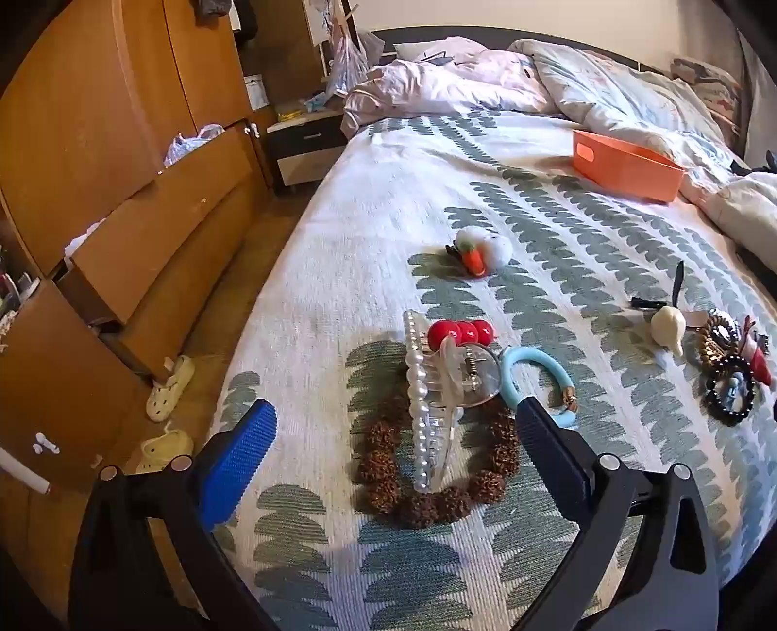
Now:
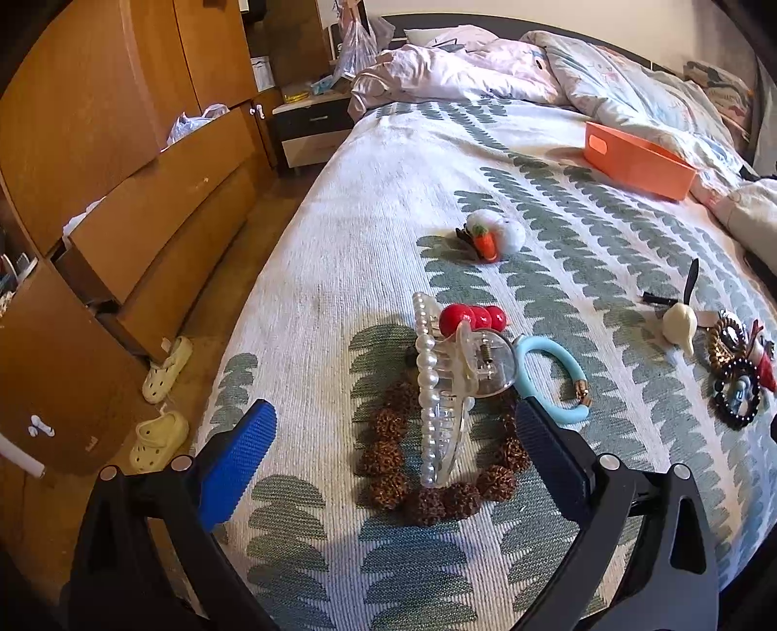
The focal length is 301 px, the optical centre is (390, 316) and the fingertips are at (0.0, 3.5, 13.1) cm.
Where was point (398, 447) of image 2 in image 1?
[393, 456]
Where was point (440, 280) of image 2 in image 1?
[431, 297]
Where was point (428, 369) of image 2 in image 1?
[417, 382]
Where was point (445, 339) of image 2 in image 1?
[433, 353]
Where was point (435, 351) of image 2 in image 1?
[425, 365]
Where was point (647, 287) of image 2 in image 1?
[635, 292]
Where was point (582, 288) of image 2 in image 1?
[570, 297]
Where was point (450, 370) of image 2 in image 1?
[439, 383]
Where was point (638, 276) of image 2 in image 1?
[626, 282]
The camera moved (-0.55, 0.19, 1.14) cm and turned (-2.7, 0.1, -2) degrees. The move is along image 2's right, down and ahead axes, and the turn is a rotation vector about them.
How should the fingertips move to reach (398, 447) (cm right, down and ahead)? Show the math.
In image 1: (393, 456)
Lens distortion: too large to triangulate
Depth ≈ 13.6 cm
Right of the camera ≈ 0.4 cm
Down from the camera ≈ 6.3 cm
From the fingertips = (right, down, depth) - fingertips = (0.4, 6.3, 13.6) - (0.0, 3.5, 13.1) = (0.4, 2.8, 0.5) cm
Between the fingers? no
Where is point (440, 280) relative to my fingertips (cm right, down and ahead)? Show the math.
In image 1: (431, 297)
Lens distortion: small
Corrected for the turn = (431, 297) rotated by (2.7, -0.1, 2) degrees = (432, 284)
Shift in x = 432 - 440 = -8 px, too small to triangulate
Depth ≈ 22.6 cm
Right of the camera ≈ 3.9 cm
Down from the camera ≈ -2.8 cm
From the fingertips = (right, down, depth) - fingertips = (3.9, -2.8, 22.6) - (0.0, 3.5, 13.1) = (3.9, -6.3, 9.5) cm
Between the fingers? no
